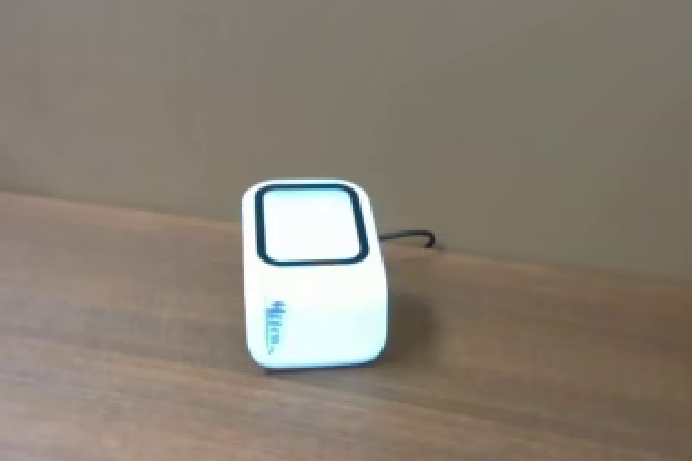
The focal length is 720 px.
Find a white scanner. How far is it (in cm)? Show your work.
Location: (316, 273)
Opposite edges: (246, 275), (385, 271)
Size in pixels = √((385 − 246)² + (275 − 271)²) = 139 px
True size ≈ 8.7 cm
Depth = focal length × true size ÷ size in pixels = 720 × 8.7 ÷ 139 = 45.1 cm
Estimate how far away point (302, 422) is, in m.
0.413
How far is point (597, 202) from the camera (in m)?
0.601
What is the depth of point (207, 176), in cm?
66.7
